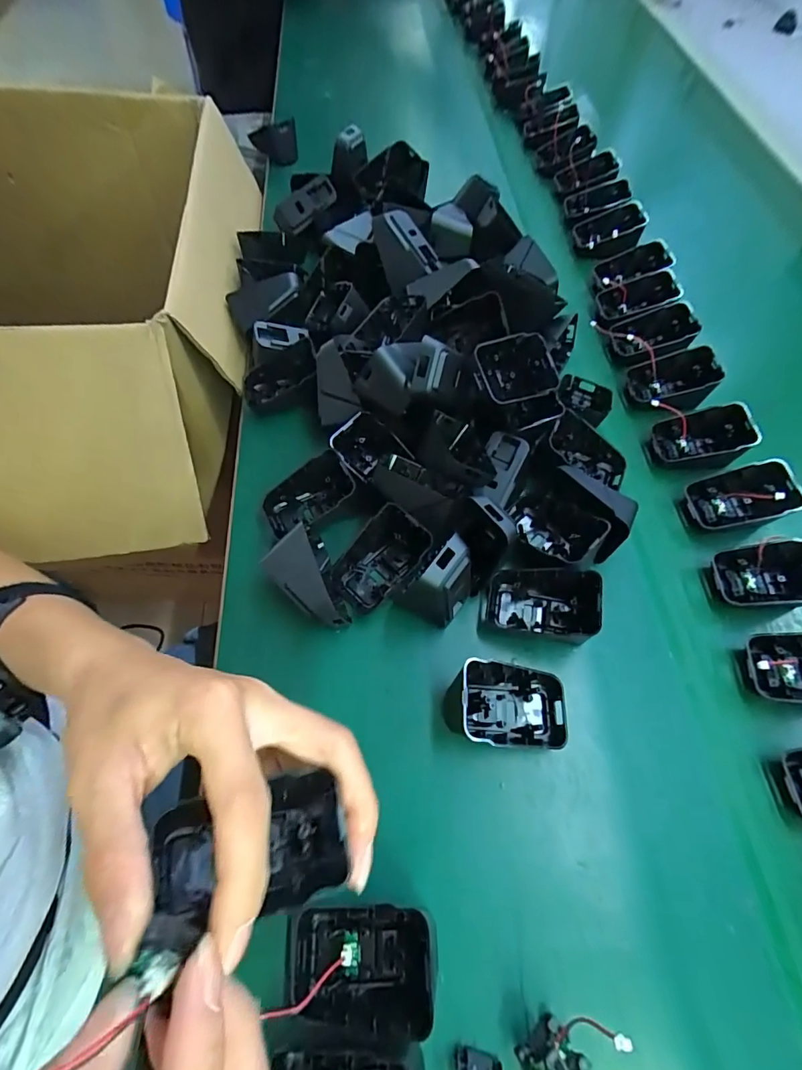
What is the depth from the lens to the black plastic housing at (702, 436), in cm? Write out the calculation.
Edge pixels: (646, 455), (756, 426)
True size parallel to the image plane ≈ 9.3 cm
Size in the image = sqrt((756 - 646)^2 + (455 - 426)^2) = 114 px
Focal length ≈ 470 px
Depth = focal length * true size / size in the image = 470 * 9.3 / 114 = 38.3 cm
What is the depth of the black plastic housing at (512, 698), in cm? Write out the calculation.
Edge pixels: (445, 695), (566, 716)
True size parallel to the image plane ≈ 7.2 cm
Size in the image = sqrt((566 - 445)^2 + (716 - 695)^2) = 123 px
Depth = focal length * true size / size in the image = 470 * 7.2 / 123 = 27.5 cm
